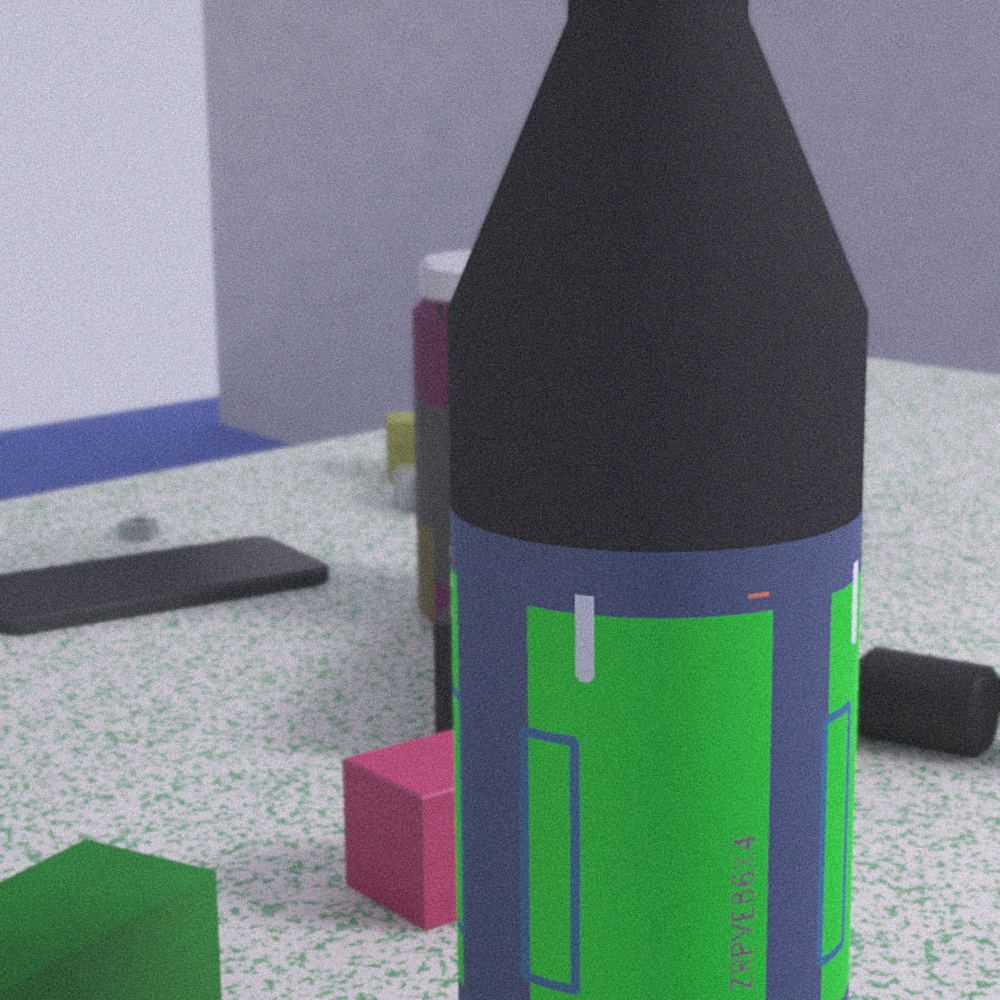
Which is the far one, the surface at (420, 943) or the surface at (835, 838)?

the surface at (420, 943)

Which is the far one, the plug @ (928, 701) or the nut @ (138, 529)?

the nut

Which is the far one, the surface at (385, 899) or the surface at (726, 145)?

the surface at (385, 899)

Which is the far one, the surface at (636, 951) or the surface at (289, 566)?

the surface at (289, 566)

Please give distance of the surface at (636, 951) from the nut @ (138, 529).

639 mm

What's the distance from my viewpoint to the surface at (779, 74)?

3940 mm

